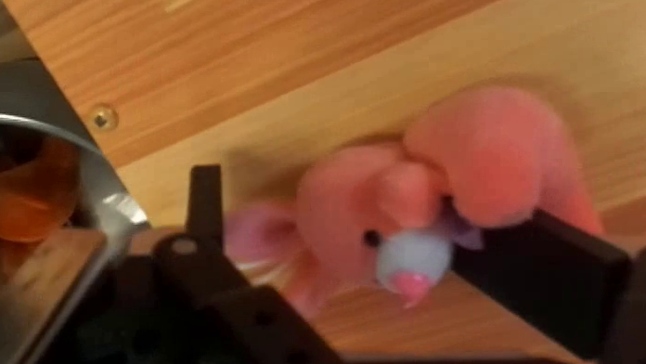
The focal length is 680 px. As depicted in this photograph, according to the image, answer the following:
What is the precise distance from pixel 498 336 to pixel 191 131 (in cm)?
10.2

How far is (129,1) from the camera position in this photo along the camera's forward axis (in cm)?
16.0

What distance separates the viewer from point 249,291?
101mm

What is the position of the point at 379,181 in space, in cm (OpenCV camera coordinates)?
(1.2, 0.0, 15.4)

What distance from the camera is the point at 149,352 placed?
11.8cm

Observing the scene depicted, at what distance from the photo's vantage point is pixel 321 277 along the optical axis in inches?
6.77

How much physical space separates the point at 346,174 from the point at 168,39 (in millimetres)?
55

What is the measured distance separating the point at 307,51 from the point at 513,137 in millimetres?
52

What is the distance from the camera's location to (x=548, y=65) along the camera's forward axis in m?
0.163

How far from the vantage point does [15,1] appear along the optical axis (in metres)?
0.162

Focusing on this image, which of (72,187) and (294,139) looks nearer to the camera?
(294,139)

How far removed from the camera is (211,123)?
0.174m

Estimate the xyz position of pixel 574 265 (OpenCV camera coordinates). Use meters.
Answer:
(0.044, 0.014, 0.128)

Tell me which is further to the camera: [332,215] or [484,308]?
[484,308]

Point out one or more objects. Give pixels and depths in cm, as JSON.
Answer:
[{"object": "table", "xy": [337, 27], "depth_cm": 16.1}, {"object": "orange toy", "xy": [30, 193], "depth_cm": 25.3}, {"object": "pot", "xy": [5, 89], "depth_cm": 22.9}, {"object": "pink toy", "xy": [412, 193], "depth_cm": 14.8}]

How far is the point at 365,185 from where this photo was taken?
156 millimetres

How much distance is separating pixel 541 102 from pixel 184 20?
8.6cm

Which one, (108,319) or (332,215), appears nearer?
(108,319)
